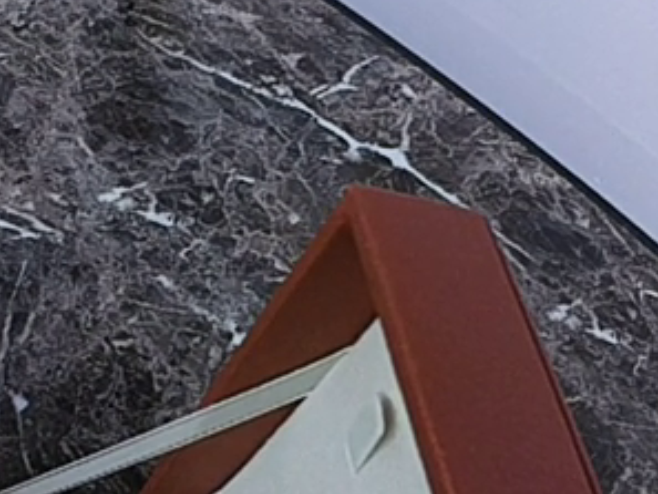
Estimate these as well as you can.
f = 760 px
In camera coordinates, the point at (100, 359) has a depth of 33.3 cm.
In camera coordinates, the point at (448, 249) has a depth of 11.7 cm.
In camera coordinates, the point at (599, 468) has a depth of 34.8 cm.
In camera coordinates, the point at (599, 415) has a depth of 36.8 cm.
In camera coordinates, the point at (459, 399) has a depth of 9.8 cm.
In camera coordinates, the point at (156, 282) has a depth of 36.5 cm.
